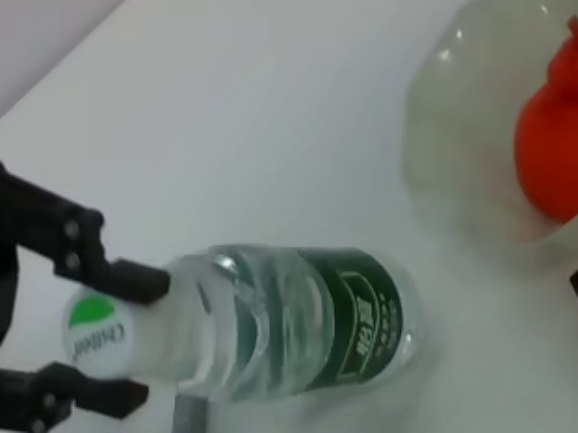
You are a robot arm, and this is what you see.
Let's figure out how wide the bottle at (255, 320) is.
Answer: About 5.4 cm
What's the range from the camera to the bottle at (255, 320)?
Answer: About 38.4 cm
